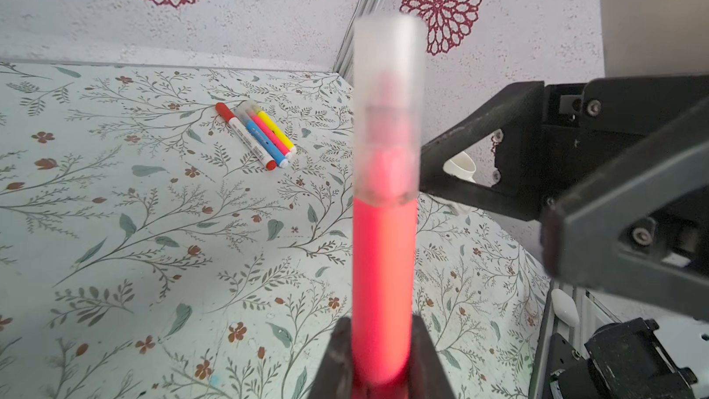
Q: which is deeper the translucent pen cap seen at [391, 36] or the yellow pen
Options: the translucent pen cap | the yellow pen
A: the yellow pen
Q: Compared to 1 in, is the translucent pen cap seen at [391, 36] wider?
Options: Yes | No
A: No
